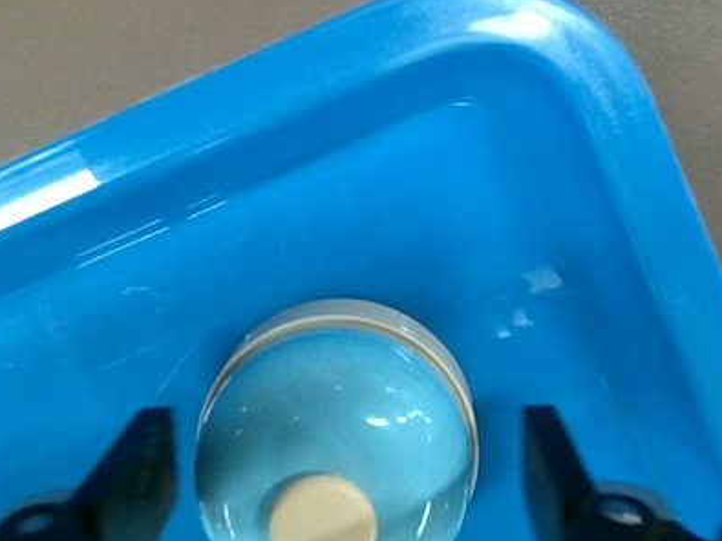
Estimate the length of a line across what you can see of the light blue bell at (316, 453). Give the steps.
Actual size ≈ 5.9 cm
Edge pixels: (196, 453), (477, 453)
Apparent size = 477 − 196 = 281 px
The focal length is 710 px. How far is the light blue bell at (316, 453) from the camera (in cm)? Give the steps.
Depth = focal length × actual size ÷ apparent size = 710 × 5.9 ÷ 281 = 14.9 cm
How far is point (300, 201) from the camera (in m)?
0.168
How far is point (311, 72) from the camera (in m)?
0.133
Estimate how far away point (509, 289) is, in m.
0.169
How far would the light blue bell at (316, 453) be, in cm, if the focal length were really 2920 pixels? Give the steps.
Depth = focal length × actual size ÷ apparent size = 2920 × 5.9 ÷ 281 = 61.3 cm
